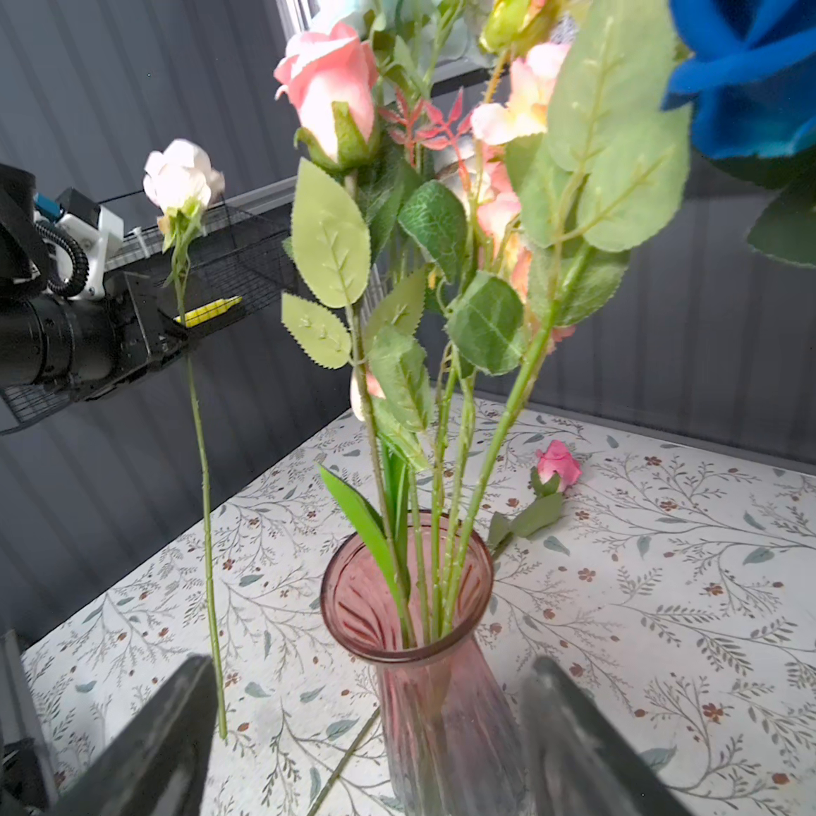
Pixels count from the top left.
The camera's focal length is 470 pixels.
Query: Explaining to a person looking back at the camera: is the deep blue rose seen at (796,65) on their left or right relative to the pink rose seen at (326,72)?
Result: left
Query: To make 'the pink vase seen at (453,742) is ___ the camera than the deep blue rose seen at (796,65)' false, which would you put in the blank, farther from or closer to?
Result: closer to
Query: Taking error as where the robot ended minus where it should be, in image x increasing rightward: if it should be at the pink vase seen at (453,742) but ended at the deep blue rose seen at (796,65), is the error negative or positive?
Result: positive
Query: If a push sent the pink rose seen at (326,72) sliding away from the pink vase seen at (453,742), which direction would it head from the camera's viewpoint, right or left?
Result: left
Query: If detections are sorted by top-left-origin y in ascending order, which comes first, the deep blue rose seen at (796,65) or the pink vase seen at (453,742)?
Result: the deep blue rose
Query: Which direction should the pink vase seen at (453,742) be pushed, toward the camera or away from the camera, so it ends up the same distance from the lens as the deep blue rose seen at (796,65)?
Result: toward the camera
